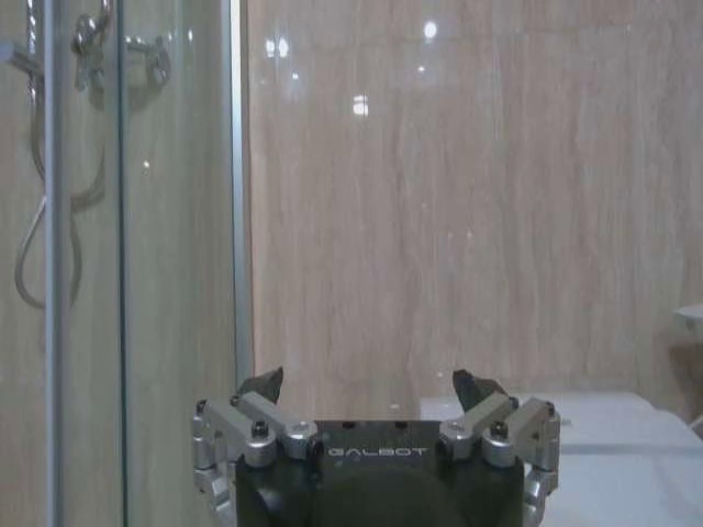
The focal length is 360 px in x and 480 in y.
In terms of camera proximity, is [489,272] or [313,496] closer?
[313,496]

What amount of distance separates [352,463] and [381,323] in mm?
701

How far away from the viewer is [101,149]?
47.3cm

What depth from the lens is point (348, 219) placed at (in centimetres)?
83.7

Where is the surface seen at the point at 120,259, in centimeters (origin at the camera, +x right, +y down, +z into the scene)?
(-32.1, -1.3, 49.3)

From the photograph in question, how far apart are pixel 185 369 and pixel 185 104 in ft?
1.22

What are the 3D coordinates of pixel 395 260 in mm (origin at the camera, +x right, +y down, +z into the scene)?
(98, -20, 827)

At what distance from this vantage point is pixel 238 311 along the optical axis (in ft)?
2.71

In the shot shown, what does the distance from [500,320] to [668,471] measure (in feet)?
1.21

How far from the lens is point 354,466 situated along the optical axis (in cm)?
12.8

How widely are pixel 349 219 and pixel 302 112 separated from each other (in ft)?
0.73

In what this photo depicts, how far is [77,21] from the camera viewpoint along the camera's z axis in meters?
0.45

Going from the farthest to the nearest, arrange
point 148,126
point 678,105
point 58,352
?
point 678,105 → point 148,126 → point 58,352

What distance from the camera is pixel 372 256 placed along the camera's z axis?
831 millimetres

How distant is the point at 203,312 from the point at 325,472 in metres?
0.68

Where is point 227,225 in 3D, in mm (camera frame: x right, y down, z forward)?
(-290, -81, 828)

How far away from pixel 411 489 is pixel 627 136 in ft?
3.09

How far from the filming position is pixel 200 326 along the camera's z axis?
72.3cm

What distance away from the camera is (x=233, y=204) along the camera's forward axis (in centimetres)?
84.3

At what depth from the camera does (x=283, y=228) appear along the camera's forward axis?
851mm

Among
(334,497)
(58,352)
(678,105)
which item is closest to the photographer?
(334,497)

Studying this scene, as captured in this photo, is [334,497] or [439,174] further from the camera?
[439,174]

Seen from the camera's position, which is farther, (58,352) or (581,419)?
(581,419)
